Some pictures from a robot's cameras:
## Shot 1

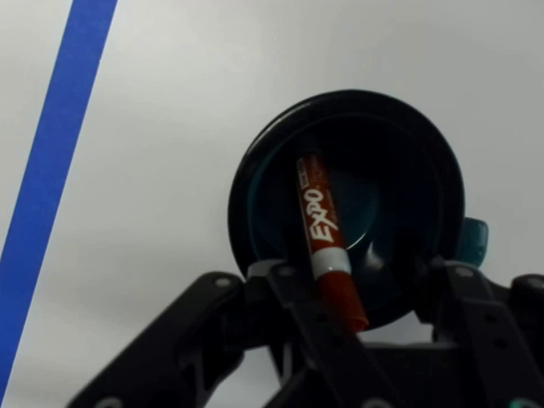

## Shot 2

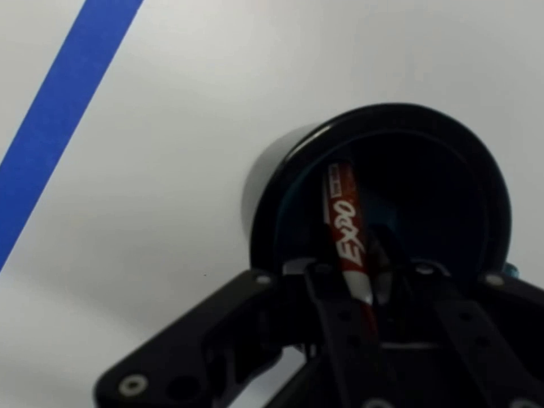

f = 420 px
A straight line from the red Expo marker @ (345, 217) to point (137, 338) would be fifteen centimetres long.
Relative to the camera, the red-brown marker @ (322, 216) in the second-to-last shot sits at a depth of twenty centimetres.
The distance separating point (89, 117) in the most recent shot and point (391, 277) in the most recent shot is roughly seventeen centimetres.
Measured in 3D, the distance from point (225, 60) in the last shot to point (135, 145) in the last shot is seven centimetres.
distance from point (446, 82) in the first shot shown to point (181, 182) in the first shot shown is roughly eighteen centimetres
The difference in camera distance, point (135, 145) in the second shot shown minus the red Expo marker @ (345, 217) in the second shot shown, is five centimetres.
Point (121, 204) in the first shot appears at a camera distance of twenty-six centimetres.
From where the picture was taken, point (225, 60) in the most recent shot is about twenty-two centimetres away.
